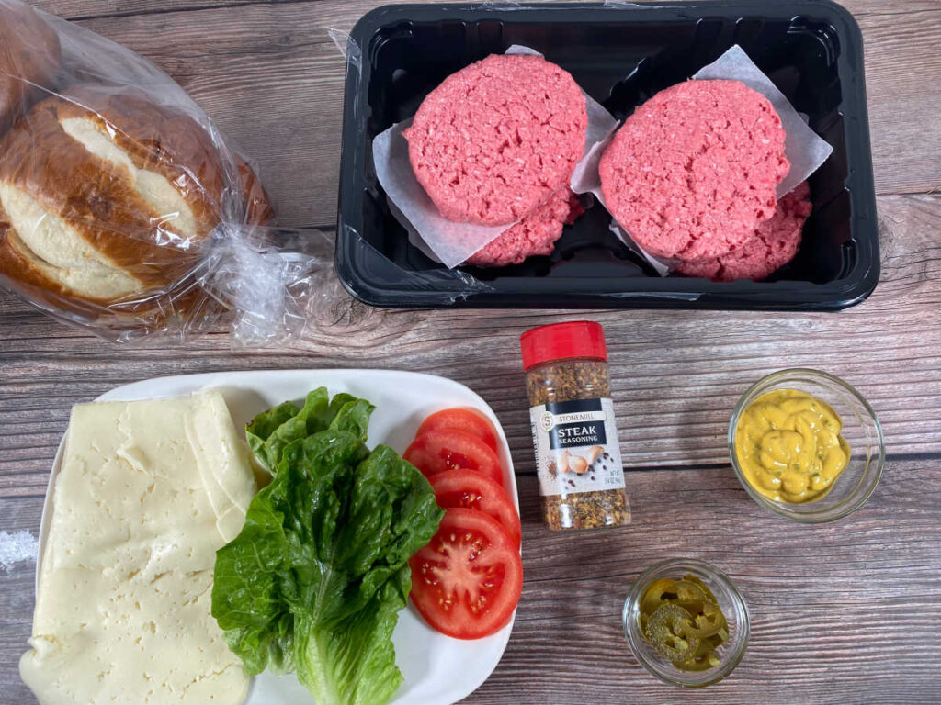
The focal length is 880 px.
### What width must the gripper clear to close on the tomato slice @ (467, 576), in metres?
That'd be about 0.072 metres.

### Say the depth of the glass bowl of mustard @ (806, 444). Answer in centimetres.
51.1 centimetres or so.

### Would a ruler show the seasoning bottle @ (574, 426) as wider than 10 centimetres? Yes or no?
No.

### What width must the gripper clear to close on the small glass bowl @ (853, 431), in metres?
It measures about 0.089 metres.

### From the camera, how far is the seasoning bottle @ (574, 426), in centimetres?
The camera is 50.5 centimetres from the seasoning bottle @ (574, 426).

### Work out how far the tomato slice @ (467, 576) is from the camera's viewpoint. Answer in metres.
The camera is 0.495 metres from the tomato slice @ (467, 576).

